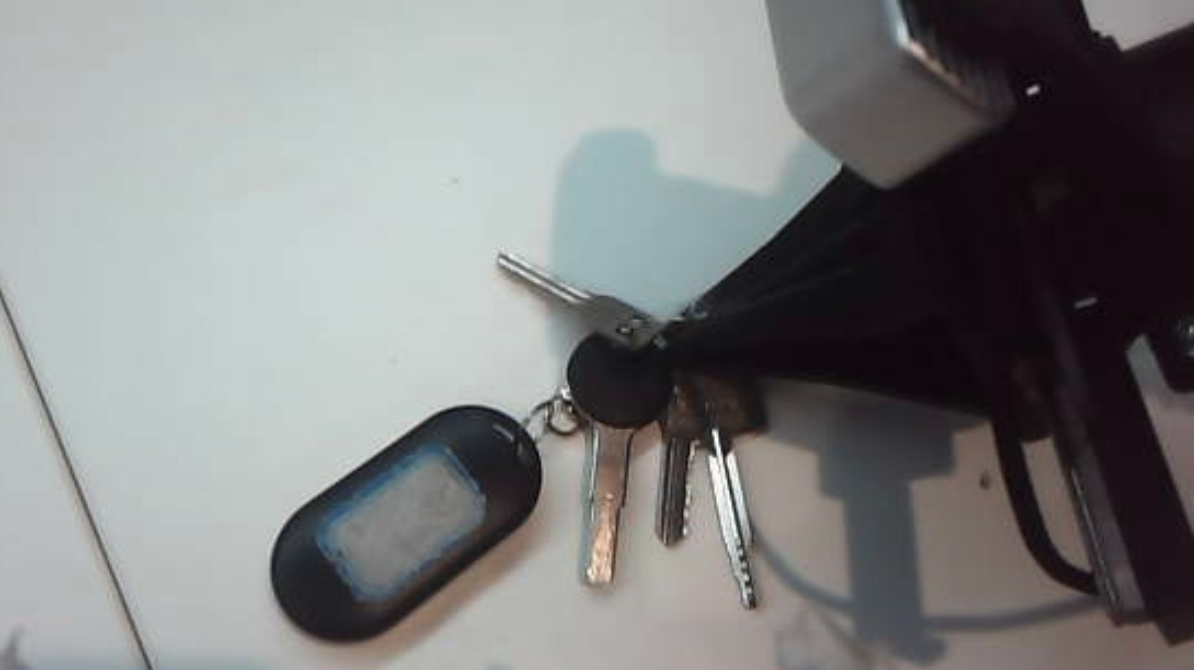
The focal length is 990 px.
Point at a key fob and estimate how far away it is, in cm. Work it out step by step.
Location: (377, 544)
Endpoints: (285, 612), (525, 432)
Size in pixels = sqrt((525 - 285)**2 + (612 - 432)**2) = 300 px
Physical size ~ 6.9 cm
Distance from the camera = focal length * physical size / size in pixels = 990 * 6.9 / 300 = 22.8 cm
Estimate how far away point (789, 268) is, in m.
0.225
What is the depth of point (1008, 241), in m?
0.178
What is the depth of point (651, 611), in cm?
24.0
